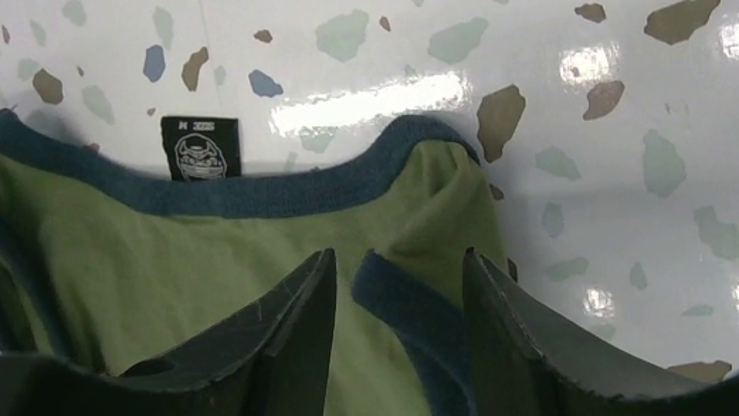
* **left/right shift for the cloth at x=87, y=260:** left 14.9 cm
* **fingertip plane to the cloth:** 6.4 cm
